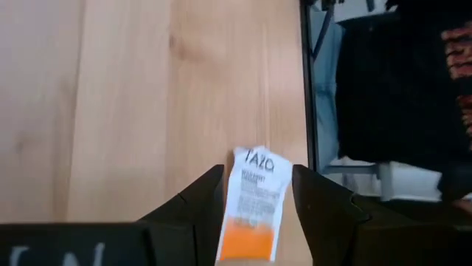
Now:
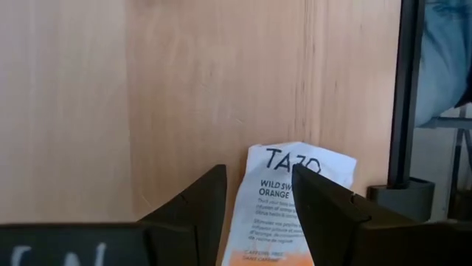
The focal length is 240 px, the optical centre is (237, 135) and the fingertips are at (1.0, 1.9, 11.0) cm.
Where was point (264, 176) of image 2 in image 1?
[244, 167]
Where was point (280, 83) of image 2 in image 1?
[248, 114]
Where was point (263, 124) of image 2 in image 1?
[240, 135]
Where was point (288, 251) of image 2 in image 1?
[260, 221]
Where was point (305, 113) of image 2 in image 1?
[262, 132]
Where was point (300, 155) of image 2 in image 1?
[263, 155]
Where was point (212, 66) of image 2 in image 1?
[213, 100]
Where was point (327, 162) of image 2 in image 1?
[277, 162]
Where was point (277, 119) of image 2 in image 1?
[247, 132]
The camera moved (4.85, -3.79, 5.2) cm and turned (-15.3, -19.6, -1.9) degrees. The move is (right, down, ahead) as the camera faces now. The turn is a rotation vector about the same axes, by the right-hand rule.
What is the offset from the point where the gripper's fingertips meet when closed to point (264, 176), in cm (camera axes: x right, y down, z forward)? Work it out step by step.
Same point in image 1: (244, 167)
Lens distortion: small
With the camera's turn undone = (244, 167) rotated by (15.3, 19.6, 1.9) degrees = (331, 104)
Parallax in y = 104 − 176 = -72 px
Pixels from centre = 104 − 135 = -31 px
Depth = (focal length × move down − pixels from centre × move ahead) ÷ parallax = (240 × (-3.79) − (-31) × 5.2) ÷ (-72) = (-909.6 − (-161.2)) ÷ (-72) = -748.4 ÷ (-72) = 10.4 cm
Right of the camera = (x − centre x) × depth ÷ focal length = (264 − 237) × 10.4 ÷ 240 = 1.2 cm
Down from the camera = (y − centre y) × depth ÷ focal length = (176 − 135) × 10.4 ÷ 240 = 1.8 cm
Offset = (right, down, depth) − fingertips = (1.2, 1.8, 10.4) − (1.0, 1.9, 11.0) = (0.2, -0.1, -0.6) cm
Between the fingers? yes
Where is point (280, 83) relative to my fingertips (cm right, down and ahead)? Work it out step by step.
Same point in image 1: (248, 114)
Lens distortion: small
With the camera's turn undone = (248, 114) rotated by (15.3, 19.6, 1.9) degrees = (341, 43)
Parallax in x = 341 − 280 = 61 px
Pixels from centre = 341 − 237 = 104 px
Depth = (focal length × move right − pixels from centre × move ahead) ÷ parallax = (240 × 4.85 − 104 × 5.2) ÷ 61 = (1164 − 540.8) ÷ 61 = 623.2 ÷ 61 = 10.2 cm
Right of the camera = (x − centre x) × depth ÷ focal length = (280 − 237) × 10.2 ÷ 240 = 1.8 cm
Down from the camera = (y − centre y) × depth ÷ focal length = (83 − 135) × 10.2 ÷ 240 = -2.2 cm
Offset = (right, down, depth) − fingertips = (1.8, -2.2, 10.2) − (1.0, 1.9, 11.0) = (0.8, -4.1, -0.8) cm
Between the fingers? no
